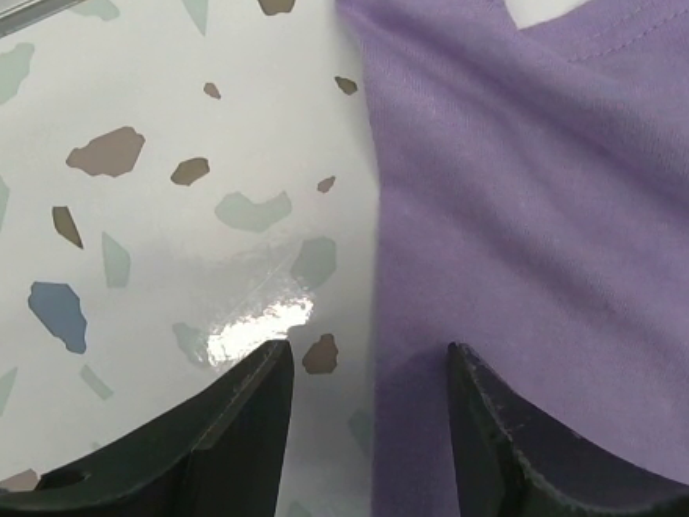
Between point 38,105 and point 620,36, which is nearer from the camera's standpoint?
point 620,36

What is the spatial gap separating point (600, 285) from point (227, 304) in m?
0.09

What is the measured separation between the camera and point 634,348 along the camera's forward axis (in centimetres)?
14.5

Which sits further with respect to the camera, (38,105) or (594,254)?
(38,105)

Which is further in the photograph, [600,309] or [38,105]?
[38,105]

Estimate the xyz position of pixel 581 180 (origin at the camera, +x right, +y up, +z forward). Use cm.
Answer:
(5.8, 1.9, 14.5)

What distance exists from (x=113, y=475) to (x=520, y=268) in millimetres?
104

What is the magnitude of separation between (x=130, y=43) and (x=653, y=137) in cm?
13.4

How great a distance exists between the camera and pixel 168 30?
0.527 feet

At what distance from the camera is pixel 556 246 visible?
0.15m

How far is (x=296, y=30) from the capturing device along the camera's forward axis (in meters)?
0.16

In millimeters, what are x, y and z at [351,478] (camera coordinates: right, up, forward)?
(2, -56, 156)

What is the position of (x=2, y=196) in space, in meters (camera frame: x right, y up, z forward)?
(-0.090, 0.016, 0.168)

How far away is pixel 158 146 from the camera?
0.16 metres

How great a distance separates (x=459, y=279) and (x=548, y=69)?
0.06 metres

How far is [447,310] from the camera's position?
0.496 ft

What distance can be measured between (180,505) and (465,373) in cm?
6.2

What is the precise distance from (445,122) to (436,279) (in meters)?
0.04

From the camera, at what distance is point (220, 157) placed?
0.16 m

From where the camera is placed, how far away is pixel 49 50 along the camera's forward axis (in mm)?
166

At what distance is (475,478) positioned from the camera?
0.10 m
